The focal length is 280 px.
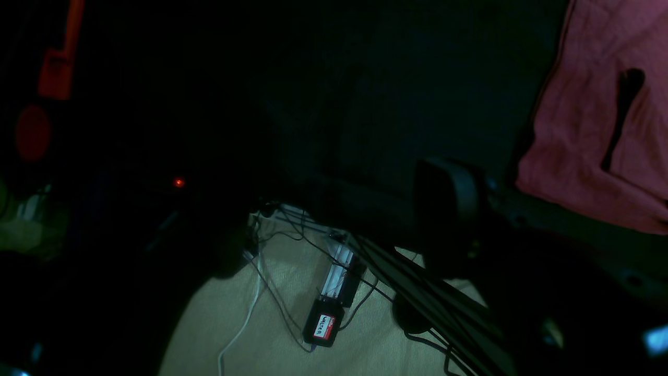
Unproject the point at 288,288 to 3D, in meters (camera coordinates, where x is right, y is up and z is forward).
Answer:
(-0.165, -0.318, 0.927)

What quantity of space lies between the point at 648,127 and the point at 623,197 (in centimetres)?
6.6

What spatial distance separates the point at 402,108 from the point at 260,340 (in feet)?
3.16

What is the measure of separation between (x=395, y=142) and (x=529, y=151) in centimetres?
11.0

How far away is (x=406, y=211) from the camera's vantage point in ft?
0.61

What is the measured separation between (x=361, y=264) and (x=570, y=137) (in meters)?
0.78

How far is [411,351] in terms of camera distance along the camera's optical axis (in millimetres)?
1052

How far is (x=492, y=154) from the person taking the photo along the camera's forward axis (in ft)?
0.66

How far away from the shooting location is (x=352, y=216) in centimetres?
17.8

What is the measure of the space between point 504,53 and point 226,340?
40.16 inches

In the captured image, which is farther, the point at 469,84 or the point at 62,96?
the point at 469,84

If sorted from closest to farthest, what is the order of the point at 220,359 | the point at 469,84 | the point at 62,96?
the point at 62,96 < the point at 469,84 < the point at 220,359

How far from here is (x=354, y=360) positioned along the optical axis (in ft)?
3.27

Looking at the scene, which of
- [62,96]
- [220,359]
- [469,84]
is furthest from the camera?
[220,359]

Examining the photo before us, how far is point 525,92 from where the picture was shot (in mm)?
203

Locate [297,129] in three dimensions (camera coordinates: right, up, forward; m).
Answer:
(-0.024, 0.036, 0.164)

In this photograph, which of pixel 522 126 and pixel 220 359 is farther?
pixel 220 359

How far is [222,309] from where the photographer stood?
885mm

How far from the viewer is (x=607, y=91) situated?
22.5 centimetres

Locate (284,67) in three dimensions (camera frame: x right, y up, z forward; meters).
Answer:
(-0.031, 0.070, 0.159)

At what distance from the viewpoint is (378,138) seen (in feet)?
0.58

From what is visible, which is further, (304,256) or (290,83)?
(304,256)
